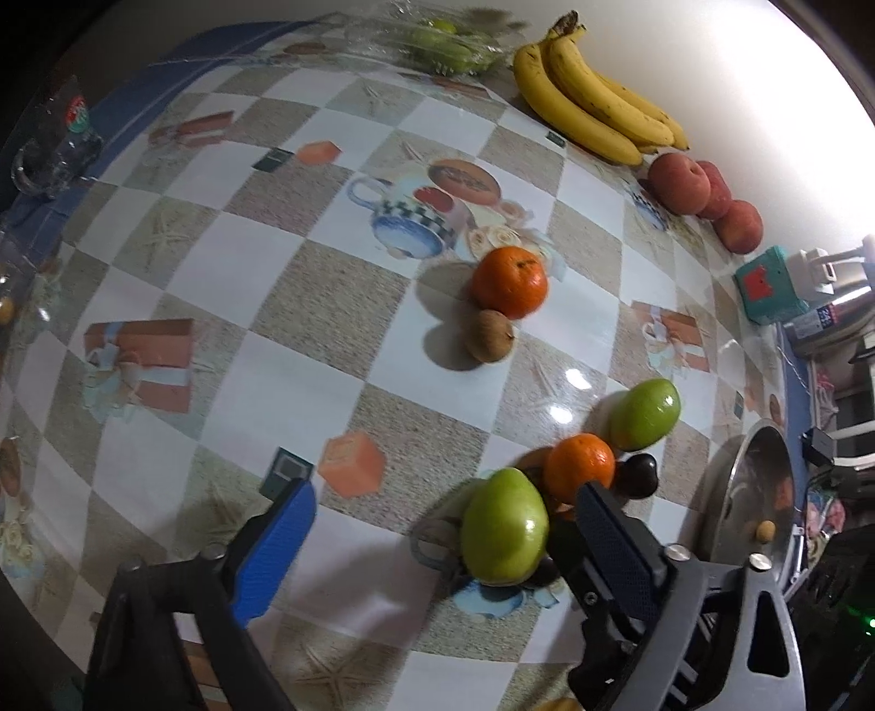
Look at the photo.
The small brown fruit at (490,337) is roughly 2.3 centimeters across.
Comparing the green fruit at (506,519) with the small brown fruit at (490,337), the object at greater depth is the small brown fruit.
